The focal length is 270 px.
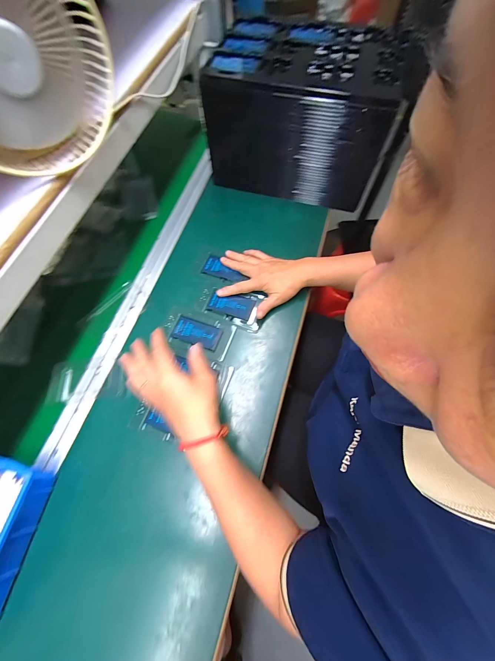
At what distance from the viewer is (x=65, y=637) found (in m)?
0.372

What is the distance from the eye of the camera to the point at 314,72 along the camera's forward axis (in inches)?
18.13

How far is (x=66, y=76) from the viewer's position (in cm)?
32.7

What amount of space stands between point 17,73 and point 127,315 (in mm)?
342

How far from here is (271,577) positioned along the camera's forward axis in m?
0.295

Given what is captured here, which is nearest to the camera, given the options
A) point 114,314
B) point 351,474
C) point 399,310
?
point 399,310

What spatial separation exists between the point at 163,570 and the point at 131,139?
64.0 cm

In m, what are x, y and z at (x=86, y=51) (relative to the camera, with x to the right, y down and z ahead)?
(-0.186, -0.323, 0.317)

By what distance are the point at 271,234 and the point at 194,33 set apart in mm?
404

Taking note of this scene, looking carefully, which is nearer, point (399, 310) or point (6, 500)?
point (399, 310)

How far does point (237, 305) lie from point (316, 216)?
0.280 metres

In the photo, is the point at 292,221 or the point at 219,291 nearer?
the point at 219,291

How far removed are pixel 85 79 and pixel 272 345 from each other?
442 mm

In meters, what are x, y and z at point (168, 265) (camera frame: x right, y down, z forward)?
(-0.163, -0.135, 0.566)

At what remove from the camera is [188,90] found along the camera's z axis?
65.7 cm

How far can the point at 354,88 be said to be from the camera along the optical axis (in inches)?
18.34

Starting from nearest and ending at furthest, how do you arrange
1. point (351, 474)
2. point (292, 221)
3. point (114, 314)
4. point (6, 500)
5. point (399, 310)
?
point (399, 310)
point (351, 474)
point (6, 500)
point (114, 314)
point (292, 221)

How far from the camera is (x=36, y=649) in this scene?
0.365m

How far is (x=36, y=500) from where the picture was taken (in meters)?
0.377

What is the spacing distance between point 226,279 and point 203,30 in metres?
0.498

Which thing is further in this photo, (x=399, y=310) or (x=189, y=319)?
(x=189, y=319)

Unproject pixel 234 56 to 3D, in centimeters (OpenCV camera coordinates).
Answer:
(-2.3, -48.7, 48.8)

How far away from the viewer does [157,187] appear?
2.164ft
